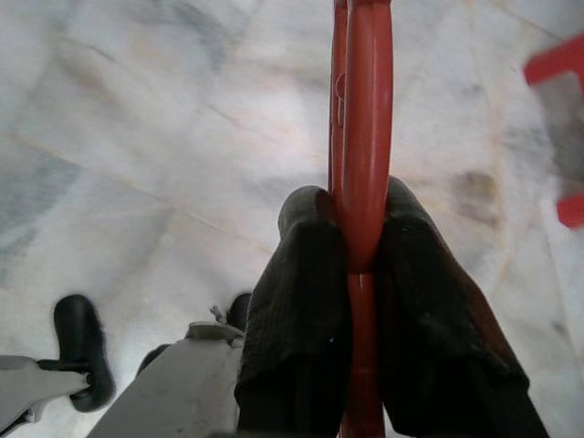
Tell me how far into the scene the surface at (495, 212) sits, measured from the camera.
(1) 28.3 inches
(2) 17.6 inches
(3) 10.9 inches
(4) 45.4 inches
(1)
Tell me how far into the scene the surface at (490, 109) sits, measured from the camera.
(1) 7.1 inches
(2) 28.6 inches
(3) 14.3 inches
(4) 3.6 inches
(2)
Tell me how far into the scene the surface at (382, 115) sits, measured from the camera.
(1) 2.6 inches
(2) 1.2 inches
(1)
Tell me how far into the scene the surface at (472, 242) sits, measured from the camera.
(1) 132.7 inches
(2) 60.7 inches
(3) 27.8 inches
(3)
